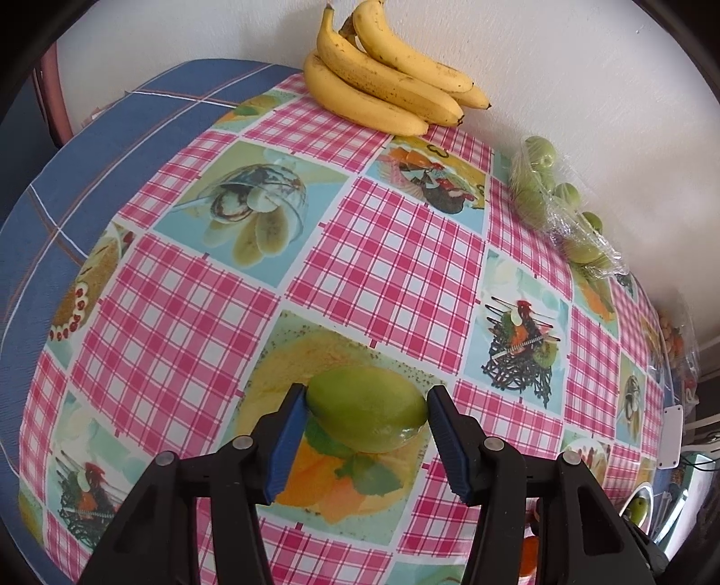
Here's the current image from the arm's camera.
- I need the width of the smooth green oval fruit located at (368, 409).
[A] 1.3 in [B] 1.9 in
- B
